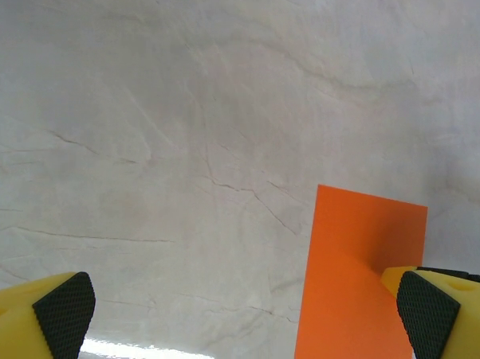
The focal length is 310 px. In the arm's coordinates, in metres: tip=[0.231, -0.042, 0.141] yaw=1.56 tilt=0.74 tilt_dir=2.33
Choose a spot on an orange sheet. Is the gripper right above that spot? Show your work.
Orange sheet: at (366, 235)
Spot straight below the gripper: (134, 230)
Gap right in the picture ≈ 0.230 m
Gap up in the picture ≈ -0.027 m
Picture right, in the arm's axes = (cos(yaw), sin(yaw)) = (cos(1.56), sin(1.56)) = (0.011, 1.000)
Picture up, in the arm's axes = (-sin(yaw), cos(yaw)) = (-1.000, 0.011)
Move = gap right · picture right + gap up · picture up = 0.230 · (0.011, 1.000) + (-0.027) · (-1.000, 0.011) = (0.030, 0.230) m
Goal = tip + move = (0.231, -0.042) + (0.030, 0.230) = (0.261, 0.188) m
Distance to move = √(0.030² + 0.230²) = 0.232 m
Lined up (within 0.02 m)? 0.232 ≥ 0.02, so no
